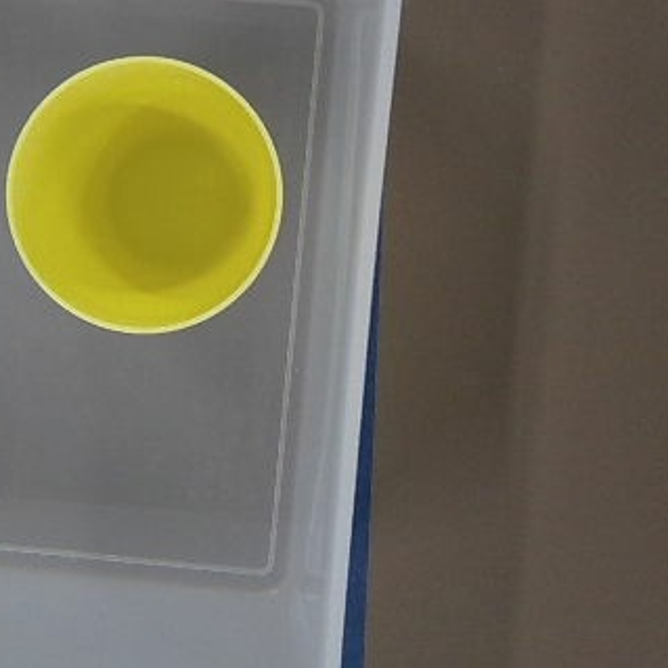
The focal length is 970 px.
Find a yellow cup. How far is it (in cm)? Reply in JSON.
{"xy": [145, 172], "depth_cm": 34.8}
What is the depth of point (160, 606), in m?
0.344
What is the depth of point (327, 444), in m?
0.285
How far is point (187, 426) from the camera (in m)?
0.353
